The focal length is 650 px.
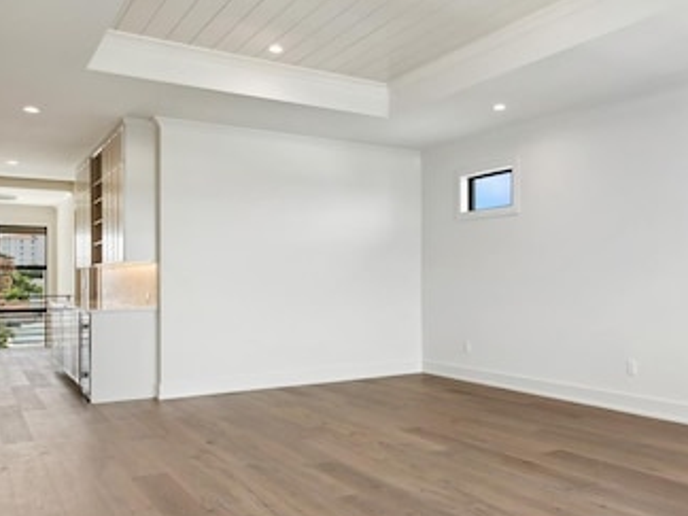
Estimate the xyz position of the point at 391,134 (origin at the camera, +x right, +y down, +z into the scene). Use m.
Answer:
(0.54, -1.32, 7.05)

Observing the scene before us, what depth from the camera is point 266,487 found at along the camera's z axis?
11.6 ft

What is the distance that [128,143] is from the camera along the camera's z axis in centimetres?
649

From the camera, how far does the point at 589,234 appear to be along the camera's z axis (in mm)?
5660

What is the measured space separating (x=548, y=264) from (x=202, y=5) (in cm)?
371

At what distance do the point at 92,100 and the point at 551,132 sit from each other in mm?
4127

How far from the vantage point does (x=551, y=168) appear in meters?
6.07

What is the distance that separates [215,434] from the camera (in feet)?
15.8

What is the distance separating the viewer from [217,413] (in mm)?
5553

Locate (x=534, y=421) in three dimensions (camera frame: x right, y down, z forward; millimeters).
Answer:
(1517, 1301, 4967)

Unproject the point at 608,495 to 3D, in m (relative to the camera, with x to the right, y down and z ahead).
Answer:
(1.37, 1.23, 3.18)

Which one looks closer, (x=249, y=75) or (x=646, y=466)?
(x=646, y=466)

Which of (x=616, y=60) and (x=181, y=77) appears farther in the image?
(x=181, y=77)

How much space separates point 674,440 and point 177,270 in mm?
4581

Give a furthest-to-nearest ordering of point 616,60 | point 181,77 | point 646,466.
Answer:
point 181,77 > point 616,60 > point 646,466

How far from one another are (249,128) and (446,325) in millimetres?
3058

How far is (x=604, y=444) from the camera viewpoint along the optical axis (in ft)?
13.8

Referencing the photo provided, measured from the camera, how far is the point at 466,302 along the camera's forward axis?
7.12m

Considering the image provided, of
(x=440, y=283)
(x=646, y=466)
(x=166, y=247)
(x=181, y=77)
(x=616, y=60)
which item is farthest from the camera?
(x=440, y=283)

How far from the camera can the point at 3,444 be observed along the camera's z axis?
4.69 m

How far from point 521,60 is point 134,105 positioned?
11.1 ft

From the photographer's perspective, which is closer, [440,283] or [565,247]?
[565,247]

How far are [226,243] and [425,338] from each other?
267 centimetres
